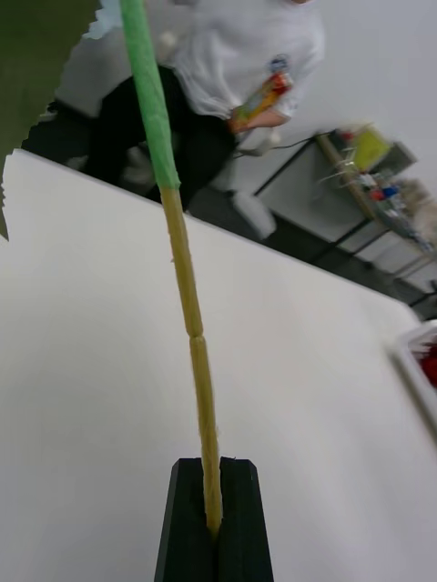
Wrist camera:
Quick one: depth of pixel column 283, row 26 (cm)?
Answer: Somewhere near 109.1 cm.
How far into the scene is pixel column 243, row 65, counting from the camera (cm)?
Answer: Around 114.2 cm.
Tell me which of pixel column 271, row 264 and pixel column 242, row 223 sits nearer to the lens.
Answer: It's pixel column 271, row 264.
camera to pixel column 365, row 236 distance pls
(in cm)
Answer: Depth: 346.2 cm.
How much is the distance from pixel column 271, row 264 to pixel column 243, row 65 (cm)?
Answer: Just about 83.5 cm.
